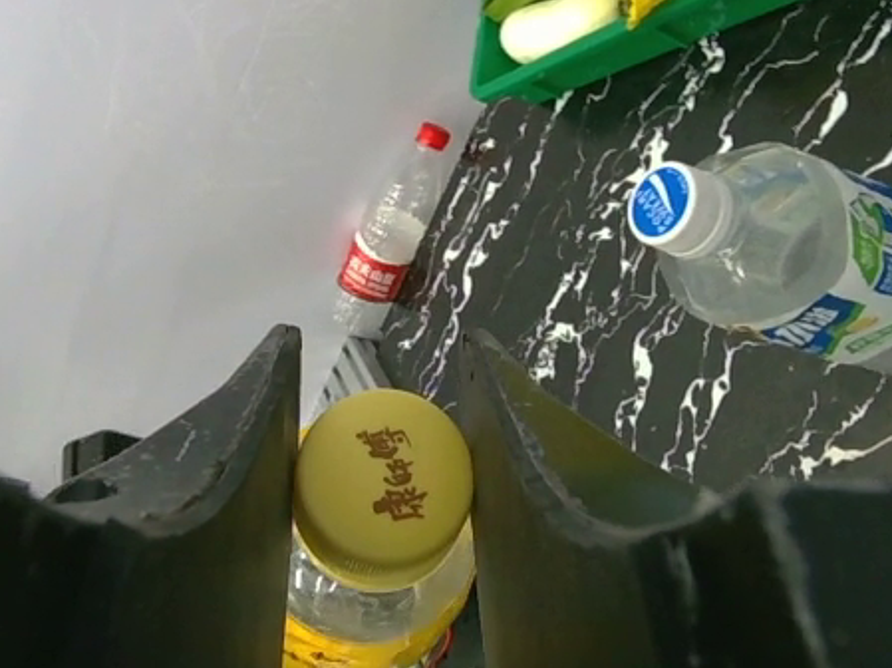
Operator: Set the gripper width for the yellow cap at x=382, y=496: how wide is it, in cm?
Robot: 2.7 cm
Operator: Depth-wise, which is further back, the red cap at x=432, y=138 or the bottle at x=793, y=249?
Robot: the red cap
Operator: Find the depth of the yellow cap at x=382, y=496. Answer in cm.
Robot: 11.8 cm
